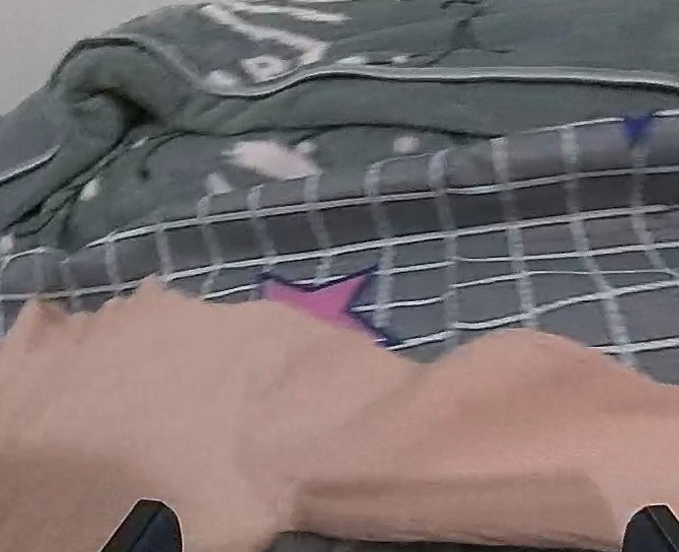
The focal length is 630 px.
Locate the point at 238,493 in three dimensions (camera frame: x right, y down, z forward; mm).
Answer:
(-43, 88, 244)

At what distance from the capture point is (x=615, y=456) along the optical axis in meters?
0.195

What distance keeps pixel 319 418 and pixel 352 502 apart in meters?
0.064

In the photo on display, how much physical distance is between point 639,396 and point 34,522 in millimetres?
264

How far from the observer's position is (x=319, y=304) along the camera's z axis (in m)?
0.384

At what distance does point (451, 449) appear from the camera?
221 millimetres

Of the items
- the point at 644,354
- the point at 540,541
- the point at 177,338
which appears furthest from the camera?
the point at 177,338

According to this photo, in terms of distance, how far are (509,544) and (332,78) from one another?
0.370 meters

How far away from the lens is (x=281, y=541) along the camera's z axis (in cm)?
22.3

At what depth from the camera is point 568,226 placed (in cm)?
39.3

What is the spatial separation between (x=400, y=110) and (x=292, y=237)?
0.119 metres

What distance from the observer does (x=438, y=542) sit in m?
0.198

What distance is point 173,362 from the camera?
1.149ft

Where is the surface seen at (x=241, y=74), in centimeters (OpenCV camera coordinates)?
(-8.8, -17.7, 52.6)

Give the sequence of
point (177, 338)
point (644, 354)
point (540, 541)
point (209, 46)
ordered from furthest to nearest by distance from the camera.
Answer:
point (209, 46)
point (177, 338)
point (644, 354)
point (540, 541)

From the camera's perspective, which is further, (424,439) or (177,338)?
(177,338)

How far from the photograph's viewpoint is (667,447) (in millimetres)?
193

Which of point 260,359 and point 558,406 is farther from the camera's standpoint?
point 260,359

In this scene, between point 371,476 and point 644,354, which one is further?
point 644,354

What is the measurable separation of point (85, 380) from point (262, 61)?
0.335 metres

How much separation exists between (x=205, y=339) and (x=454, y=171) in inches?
7.25

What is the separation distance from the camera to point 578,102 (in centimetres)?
38.1

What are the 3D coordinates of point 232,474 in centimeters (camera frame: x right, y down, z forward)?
(-4.7, 8.4, 25.7)
